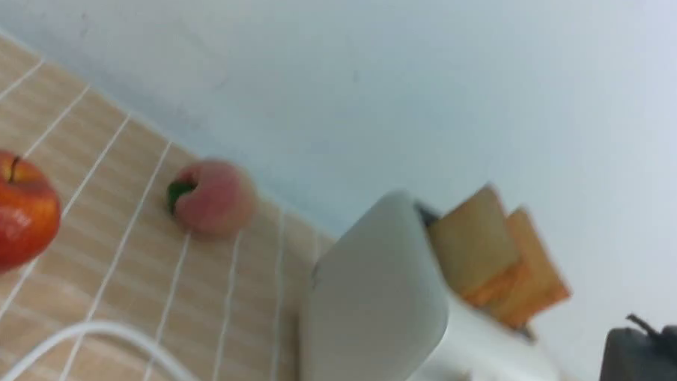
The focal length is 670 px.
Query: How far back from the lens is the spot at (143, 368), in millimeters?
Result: 471 mm
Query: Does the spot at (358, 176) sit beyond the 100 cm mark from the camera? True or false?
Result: false
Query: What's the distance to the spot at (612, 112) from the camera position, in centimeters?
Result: 77.0 cm
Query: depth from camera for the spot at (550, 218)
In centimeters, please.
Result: 84.2 cm
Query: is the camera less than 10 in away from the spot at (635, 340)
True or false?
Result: true
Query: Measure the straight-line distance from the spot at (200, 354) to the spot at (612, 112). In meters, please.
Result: 0.535 m
